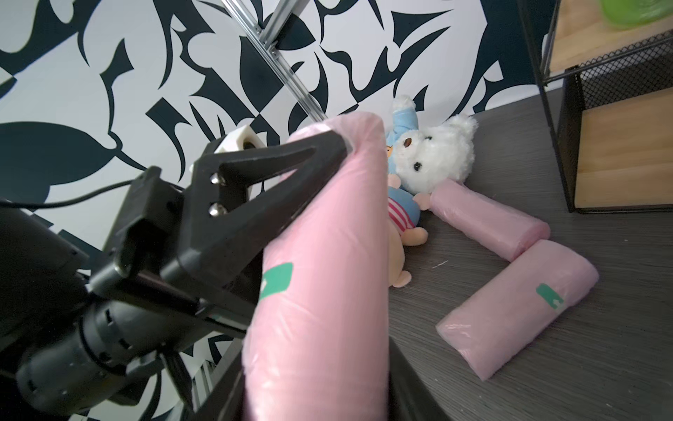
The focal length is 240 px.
Question: Which of these is closer to the viewer: the spot at pixel (559, 278) or the spot at pixel (277, 155)? Reply in plain English.
Answer: Of the spot at pixel (559, 278) and the spot at pixel (277, 155), the one in front from the camera's view is the spot at pixel (277, 155).

Question: The spot at pixel (237, 26) further away than the spot at pixel (415, 356)? Answer yes or no.
Answer: Yes.

Question: which one closer to camera, the spot at pixel (253, 338) or the spot at pixel (75, 93)? Reply in plain English.
Answer: Between the spot at pixel (75, 93) and the spot at pixel (253, 338), the nearer to the camera turns out to be the spot at pixel (253, 338).

Question: The spot at pixel (384, 404) — depth? I need it in mm. Reply in plain English.
Answer: Along the camera's viewing axis, the spot at pixel (384, 404) is 69 mm out.

Question: Based on this photo, what's the distance between the spot at pixel (75, 93) and the spot at pixel (237, 26)? I need it in mm. Reply in plain English.
Answer: The actual distance between the spot at pixel (75, 93) and the spot at pixel (237, 26) is close to 408 mm.

